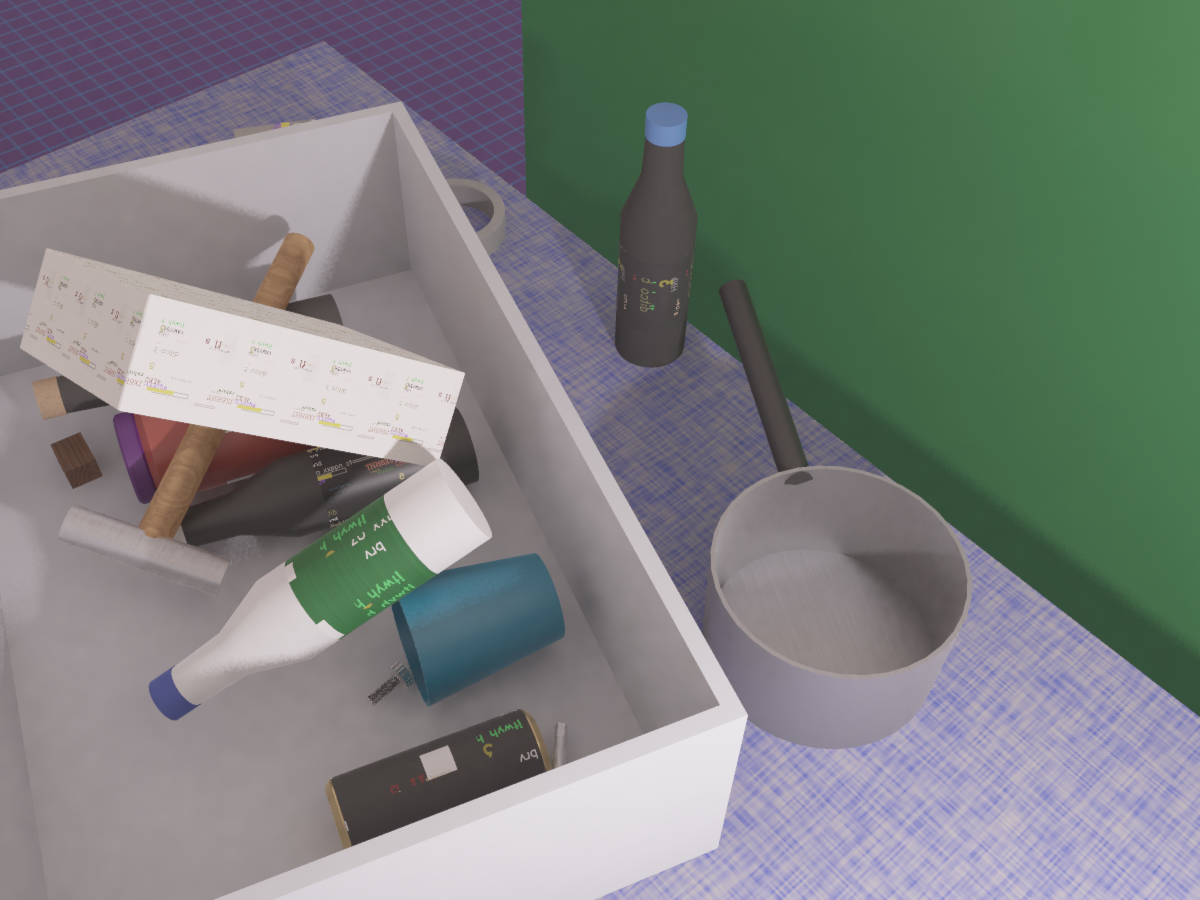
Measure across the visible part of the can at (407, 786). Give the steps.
Real span ≈ 13.3 cm
Edge pixels: (333, 815), (541, 735)
Apparent span = √((541 - 333)² + (815 - 735)²) = 223 px
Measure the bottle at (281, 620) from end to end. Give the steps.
Real span ≈ 23.6 cm
Edge pixels: (156, 705), (470, 494)
Apparent span = √((470 - 156)² + (705 - 494)²) = 378 px
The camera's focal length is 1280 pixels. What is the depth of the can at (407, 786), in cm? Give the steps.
Depth = focal length × real span / apparent span = 1280 × 13.3 / 223 = 76.3 cm
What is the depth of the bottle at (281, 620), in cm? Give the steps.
Depth = focal length × real span / apparent span = 1280 × 23.6 / 378 = 79.9 cm
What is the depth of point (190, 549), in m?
0.871
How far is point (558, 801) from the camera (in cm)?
66.1
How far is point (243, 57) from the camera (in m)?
2.929
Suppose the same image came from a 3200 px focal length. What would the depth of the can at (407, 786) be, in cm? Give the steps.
Depth = focal length × real span / apparent span = 3200 × 13.3 / 223 = 190.9 cm
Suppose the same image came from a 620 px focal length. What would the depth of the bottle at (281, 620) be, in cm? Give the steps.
Depth = focal length × real span / apparent span = 620 × 23.6 / 378 = 38.7 cm
